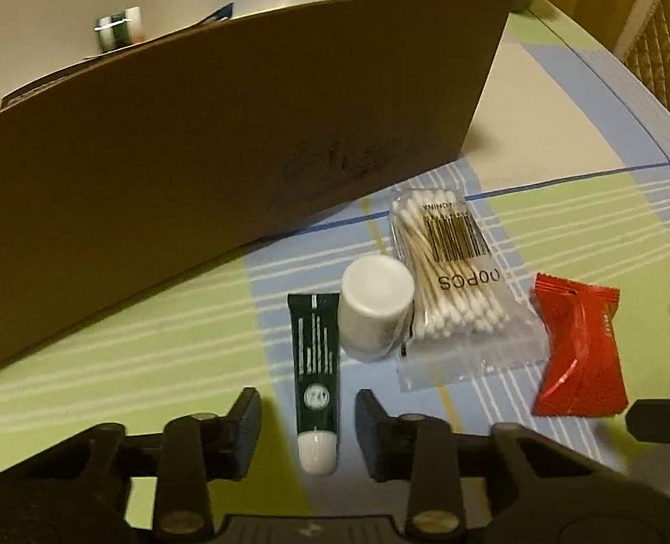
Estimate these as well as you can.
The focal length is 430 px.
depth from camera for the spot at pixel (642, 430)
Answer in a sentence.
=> It's 13.0 centimetres away.
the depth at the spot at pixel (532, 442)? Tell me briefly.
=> Somewhere near 8.4 centimetres.
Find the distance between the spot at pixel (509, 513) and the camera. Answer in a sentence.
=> It's roughly 5.8 centimetres from the lens.
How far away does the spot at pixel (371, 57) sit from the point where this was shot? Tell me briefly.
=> Approximately 15.5 centimetres.
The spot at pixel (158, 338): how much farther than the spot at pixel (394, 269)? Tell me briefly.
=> About 2.7 centimetres further away.
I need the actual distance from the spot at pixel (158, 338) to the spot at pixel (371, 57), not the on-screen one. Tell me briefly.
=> Straight line: 15.2 centimetres.
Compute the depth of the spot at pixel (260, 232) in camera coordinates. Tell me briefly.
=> About 21.0 centimetres from the camera.
